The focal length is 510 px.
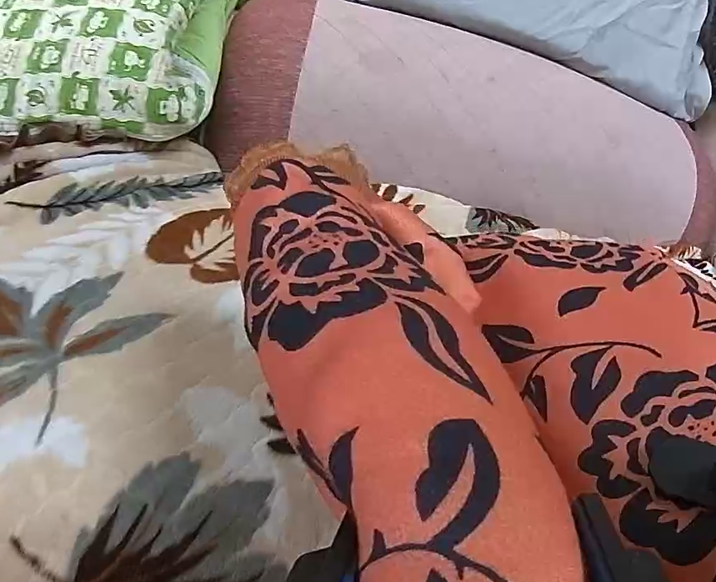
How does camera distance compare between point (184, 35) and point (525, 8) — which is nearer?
point (184, 35)

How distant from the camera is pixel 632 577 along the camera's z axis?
7.0 cm

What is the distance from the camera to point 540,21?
633 mm

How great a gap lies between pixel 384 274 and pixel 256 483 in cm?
15.6

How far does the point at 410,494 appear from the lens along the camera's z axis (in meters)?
0.09

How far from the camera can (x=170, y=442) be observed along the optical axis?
0.26 meters

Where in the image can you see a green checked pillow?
(32, 44)

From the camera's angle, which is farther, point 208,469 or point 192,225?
point 192,225

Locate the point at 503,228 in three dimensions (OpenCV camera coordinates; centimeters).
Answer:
(16.8, -7.6, 58.4)

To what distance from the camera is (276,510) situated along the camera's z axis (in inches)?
9.44

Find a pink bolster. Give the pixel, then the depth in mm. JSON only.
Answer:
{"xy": [474, 111], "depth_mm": 588}

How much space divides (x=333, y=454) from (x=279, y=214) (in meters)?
0.10

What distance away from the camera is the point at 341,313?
13.6 centimetres

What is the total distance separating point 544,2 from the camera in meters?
0.62

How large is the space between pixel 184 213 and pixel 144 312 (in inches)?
5.22

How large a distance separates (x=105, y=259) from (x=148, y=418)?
15.9 centimetres

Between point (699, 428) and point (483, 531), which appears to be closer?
point (483, 531)

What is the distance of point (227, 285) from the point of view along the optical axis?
0.38 metres

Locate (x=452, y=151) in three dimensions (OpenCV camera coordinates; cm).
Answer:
(10.7, -17.0, 59.4)
